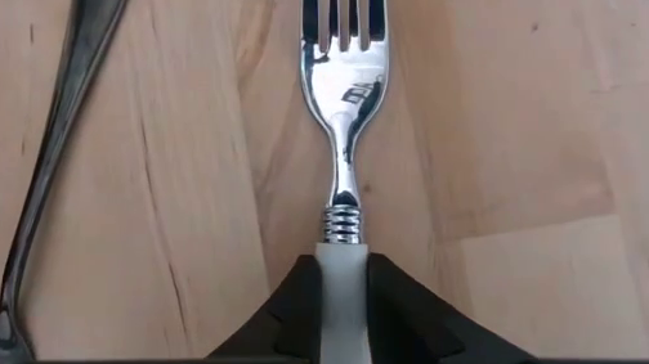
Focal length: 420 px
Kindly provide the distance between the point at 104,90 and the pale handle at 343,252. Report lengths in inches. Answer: About 2.7 inches.
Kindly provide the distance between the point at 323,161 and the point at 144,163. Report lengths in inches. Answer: That's roughly 1.7 inches.
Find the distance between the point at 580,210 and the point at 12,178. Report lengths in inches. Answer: The distance is about 5.1 inches.
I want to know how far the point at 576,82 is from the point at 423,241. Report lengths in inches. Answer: It comes to 1.8 inches.
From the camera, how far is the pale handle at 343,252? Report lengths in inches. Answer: Depth: 3.7 inches.
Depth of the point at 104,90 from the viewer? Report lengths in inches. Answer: 3.9 inches.
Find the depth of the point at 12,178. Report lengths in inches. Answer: Maybe 3.8 inches.
